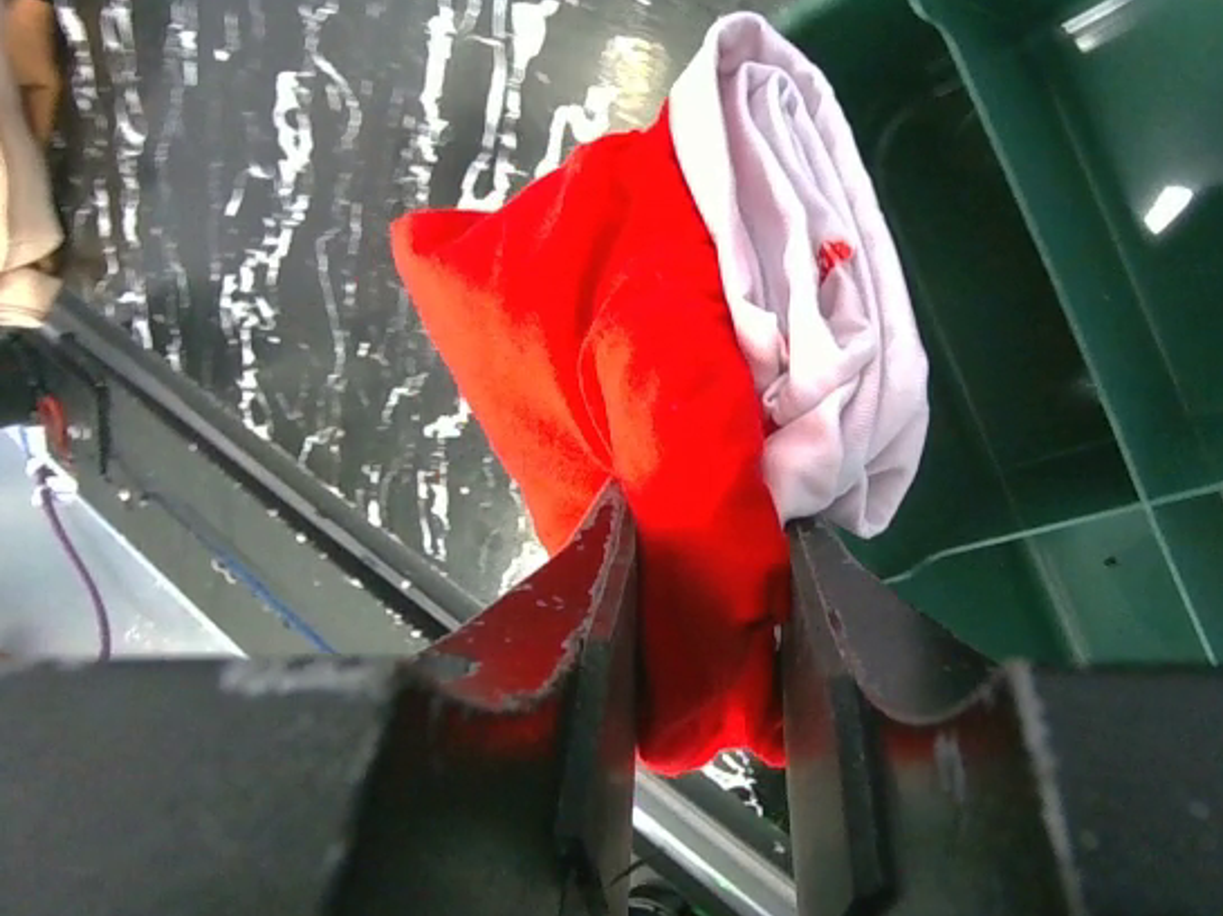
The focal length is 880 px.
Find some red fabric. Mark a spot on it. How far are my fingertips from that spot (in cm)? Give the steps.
Where the fingertips would meet: at (716, 508), depth ≈ 14.9 cm
Red fabric: at (571, 306), depth ≈ 13.7 cm
Ahead = object depth − fingertip depth = 13.7 − 14.9 = -1.2 cm
Right of the fingertips ≈ -2.2 cm
Down from the fingertips ≈ -3.3 cm
Distance = √(ahead² + right² + down²) = √((-1.2)² + (-2.2)² + (-3.3)²) = 4.1 cm
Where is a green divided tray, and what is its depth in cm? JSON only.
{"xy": [1134, 75], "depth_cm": 21.5}
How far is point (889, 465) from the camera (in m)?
0.134
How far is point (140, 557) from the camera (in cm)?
61.4
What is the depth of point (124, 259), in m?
0.534
